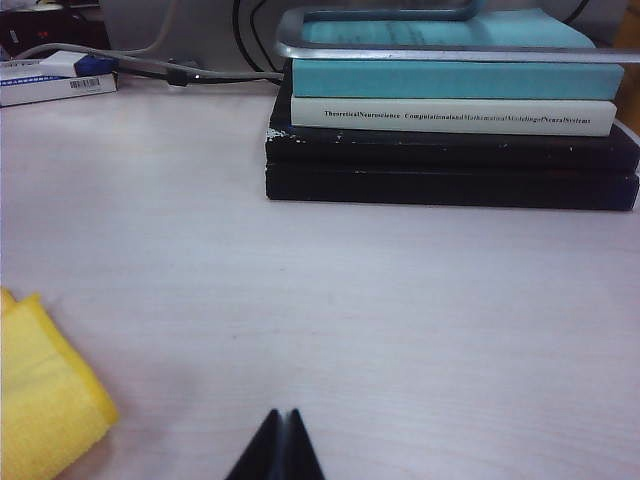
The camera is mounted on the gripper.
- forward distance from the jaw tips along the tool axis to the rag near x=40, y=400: 6.1 centimeters
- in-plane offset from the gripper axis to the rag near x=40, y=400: left: 11.1 centimeters, then down: 7.4 centimeters
